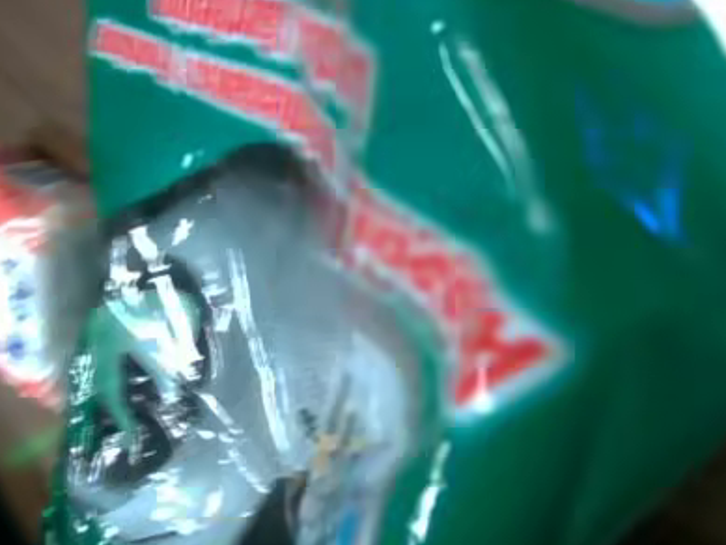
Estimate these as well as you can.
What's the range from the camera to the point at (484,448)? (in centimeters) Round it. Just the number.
6
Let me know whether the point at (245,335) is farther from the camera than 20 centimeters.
No.
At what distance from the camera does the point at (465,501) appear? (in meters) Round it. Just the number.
0.06
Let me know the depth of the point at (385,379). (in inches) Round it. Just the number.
3
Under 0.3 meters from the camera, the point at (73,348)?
Yes.
